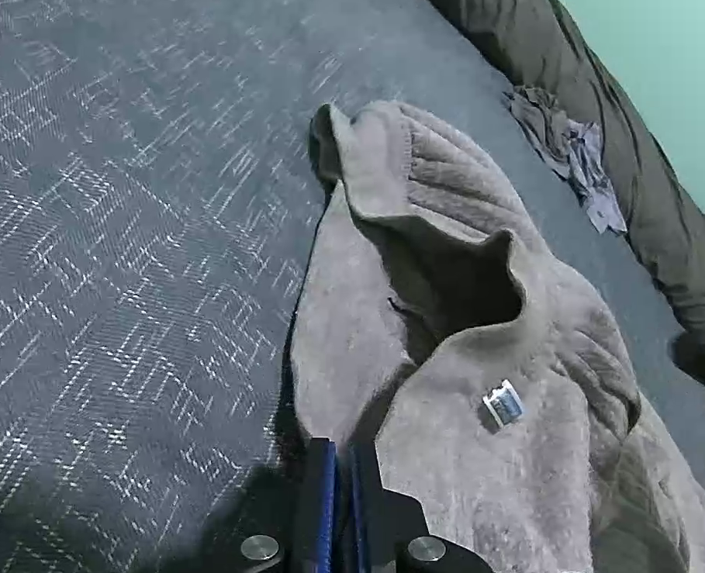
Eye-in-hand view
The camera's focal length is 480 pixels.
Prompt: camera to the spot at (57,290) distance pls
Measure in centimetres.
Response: 10.9

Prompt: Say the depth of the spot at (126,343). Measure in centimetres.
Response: 11.7

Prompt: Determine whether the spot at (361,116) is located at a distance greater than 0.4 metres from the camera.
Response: no

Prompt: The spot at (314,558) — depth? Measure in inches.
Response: 3.0

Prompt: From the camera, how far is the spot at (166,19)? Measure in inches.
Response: 8.1

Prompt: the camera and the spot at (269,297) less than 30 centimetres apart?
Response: yes

